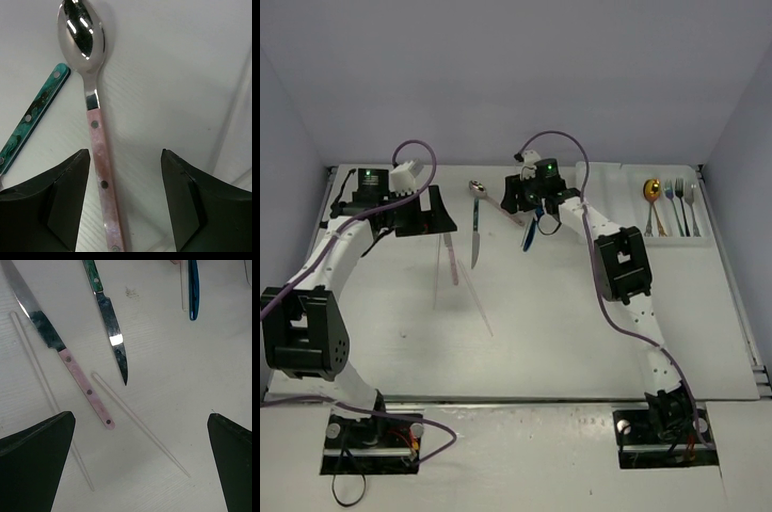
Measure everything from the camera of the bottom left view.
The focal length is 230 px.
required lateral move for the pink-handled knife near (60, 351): left
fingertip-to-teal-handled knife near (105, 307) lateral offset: 0.050 m left
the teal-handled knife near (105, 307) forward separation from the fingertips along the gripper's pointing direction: 0.179 m
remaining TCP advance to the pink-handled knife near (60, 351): 0.121 m
